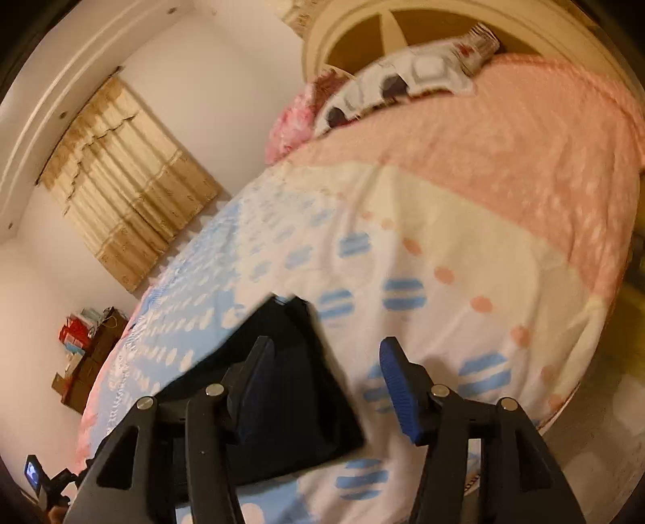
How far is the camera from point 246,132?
1.939m

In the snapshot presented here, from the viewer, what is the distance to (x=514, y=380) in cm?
7.0

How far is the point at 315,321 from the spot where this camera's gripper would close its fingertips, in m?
0.043

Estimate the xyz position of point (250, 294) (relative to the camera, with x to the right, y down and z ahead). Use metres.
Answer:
(-0.083, 0.017, 0.267)

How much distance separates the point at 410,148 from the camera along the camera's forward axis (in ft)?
0.842

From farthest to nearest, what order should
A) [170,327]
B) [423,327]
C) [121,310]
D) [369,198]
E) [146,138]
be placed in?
[121,310] > [146,138] > [170,327] > [369,198] > [423,327]

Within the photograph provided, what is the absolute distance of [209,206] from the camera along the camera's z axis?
212.8 cm

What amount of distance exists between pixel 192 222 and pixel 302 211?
224.1cm

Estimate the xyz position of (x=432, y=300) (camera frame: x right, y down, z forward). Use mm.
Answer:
(58, 12, 124)

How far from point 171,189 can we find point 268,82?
54.25 inches

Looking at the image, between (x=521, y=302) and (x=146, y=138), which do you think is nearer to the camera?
(x=521, y=302)

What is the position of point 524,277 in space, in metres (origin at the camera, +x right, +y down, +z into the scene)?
(0.099, 0.000, 0.094)

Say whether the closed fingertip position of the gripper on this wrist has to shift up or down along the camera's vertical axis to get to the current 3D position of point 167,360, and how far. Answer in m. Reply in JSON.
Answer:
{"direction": "down", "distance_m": 0.089}

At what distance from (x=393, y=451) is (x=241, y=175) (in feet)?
7.930

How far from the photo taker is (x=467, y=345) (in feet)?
0.312

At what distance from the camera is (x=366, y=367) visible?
123 millimetres

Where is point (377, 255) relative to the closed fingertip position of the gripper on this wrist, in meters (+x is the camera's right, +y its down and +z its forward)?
(0.037, -0.054, 0.048)

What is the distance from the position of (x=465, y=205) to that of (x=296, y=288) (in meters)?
0.152

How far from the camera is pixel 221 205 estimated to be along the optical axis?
2161 mm

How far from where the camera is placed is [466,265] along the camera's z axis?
4.85 inches

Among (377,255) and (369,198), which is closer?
(377,255)

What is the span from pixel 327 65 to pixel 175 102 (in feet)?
5.583

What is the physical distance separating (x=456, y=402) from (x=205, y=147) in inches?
97.95

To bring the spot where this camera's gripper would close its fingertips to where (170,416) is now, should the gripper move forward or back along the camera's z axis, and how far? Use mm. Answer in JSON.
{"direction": "back", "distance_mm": 68}

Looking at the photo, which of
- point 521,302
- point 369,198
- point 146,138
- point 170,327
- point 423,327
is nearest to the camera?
point 521,302

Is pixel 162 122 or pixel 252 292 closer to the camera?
pixel 252 292

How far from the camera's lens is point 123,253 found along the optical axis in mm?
1927
